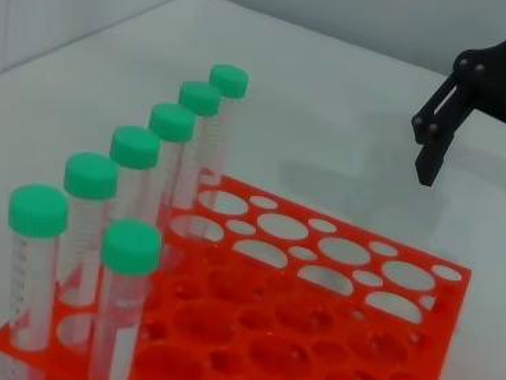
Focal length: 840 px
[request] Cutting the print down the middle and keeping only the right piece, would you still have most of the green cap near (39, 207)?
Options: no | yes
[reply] no
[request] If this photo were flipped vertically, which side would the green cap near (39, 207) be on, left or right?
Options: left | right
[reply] left
